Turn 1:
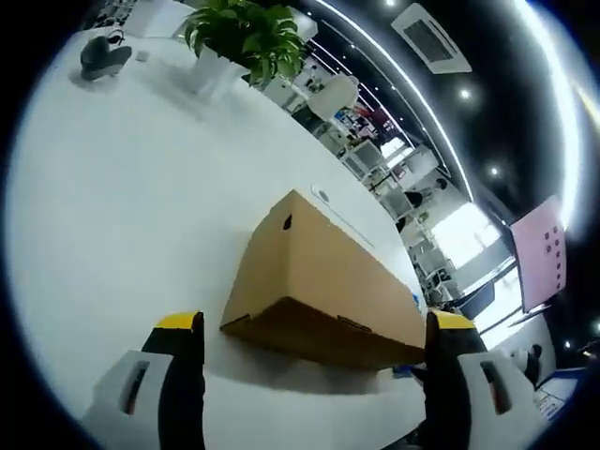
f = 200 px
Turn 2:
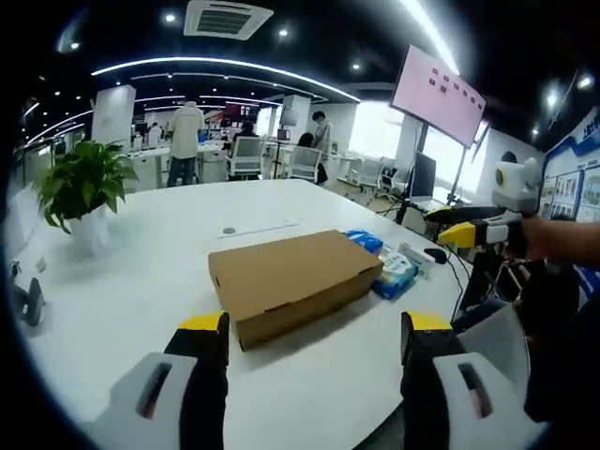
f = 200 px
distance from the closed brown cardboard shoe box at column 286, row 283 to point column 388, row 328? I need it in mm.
224 mm
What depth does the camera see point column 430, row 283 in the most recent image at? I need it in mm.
475 mm
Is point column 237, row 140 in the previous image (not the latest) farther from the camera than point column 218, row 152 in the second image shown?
No
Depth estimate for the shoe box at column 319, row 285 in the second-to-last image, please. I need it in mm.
139 mm
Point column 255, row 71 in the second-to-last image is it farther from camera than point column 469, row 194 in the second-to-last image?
No
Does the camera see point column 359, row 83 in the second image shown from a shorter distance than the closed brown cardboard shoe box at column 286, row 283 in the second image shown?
No
